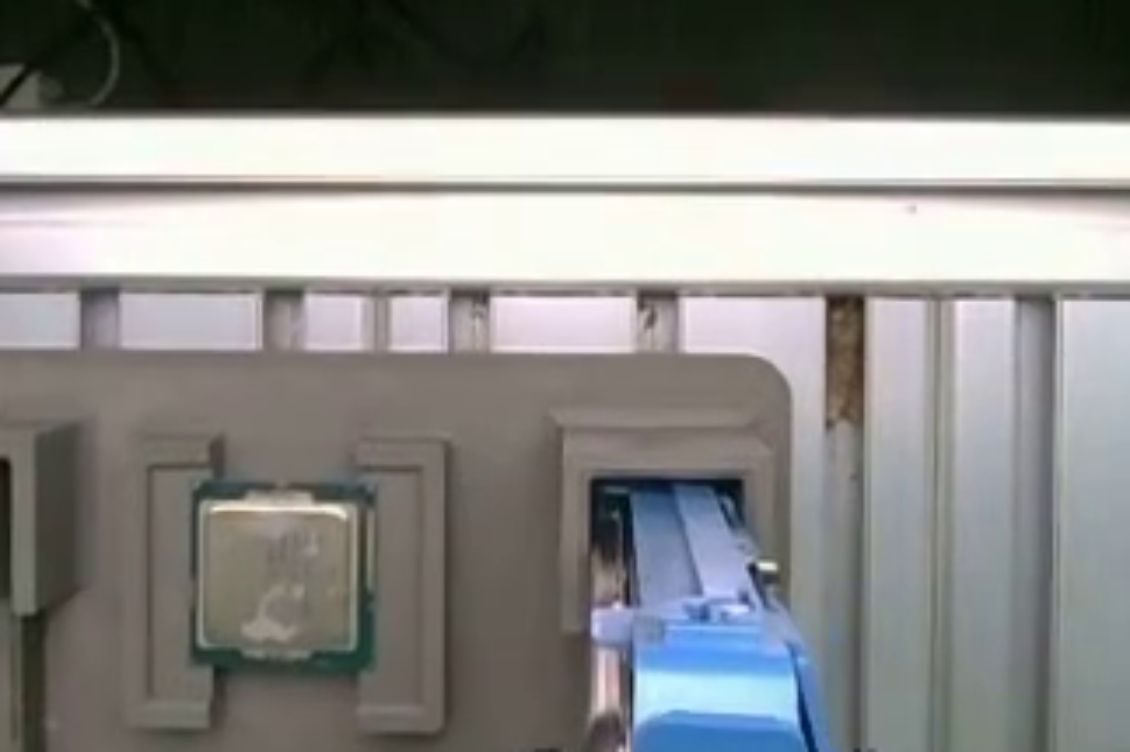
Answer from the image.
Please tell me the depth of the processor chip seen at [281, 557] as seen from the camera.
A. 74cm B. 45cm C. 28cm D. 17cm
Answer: C.
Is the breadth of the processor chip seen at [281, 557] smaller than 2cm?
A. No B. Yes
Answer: A.
